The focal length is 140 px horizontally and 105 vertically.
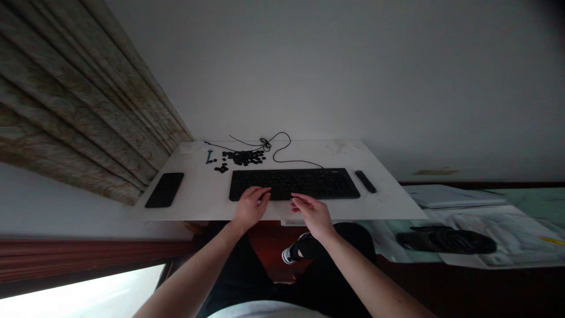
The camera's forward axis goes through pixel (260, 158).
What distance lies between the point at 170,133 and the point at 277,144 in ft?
1.529

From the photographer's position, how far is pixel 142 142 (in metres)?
0.429

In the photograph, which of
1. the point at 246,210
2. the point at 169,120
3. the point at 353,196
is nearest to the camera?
the point at 246,210

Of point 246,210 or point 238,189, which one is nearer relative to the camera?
point 246,210

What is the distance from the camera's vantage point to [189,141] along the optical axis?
640 mm

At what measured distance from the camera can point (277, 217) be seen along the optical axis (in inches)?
16.27

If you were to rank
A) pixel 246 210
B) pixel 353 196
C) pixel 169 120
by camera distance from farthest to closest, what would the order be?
pixel 169 120 > pixel 353 196 > pixel 246 210

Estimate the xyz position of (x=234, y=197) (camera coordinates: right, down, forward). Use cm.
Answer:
(-8.4, 16.5, 44.0)

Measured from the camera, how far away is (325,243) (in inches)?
11.48

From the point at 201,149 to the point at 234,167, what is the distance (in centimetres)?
21.5

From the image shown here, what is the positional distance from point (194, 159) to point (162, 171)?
0.416 ft

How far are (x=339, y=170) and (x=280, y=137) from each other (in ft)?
0.990

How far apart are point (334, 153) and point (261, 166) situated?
32.2cm

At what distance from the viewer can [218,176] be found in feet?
1.674

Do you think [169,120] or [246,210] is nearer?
[246,210]

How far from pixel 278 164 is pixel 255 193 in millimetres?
229

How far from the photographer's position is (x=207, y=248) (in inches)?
11.67

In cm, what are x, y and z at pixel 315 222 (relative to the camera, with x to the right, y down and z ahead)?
(12.1, 18.8, 30.4)

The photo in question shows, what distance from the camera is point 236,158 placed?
58.2cm

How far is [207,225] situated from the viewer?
1.018 m

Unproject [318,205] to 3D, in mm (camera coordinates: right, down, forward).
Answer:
(141, 154, 337)

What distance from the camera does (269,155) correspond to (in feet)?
1.930
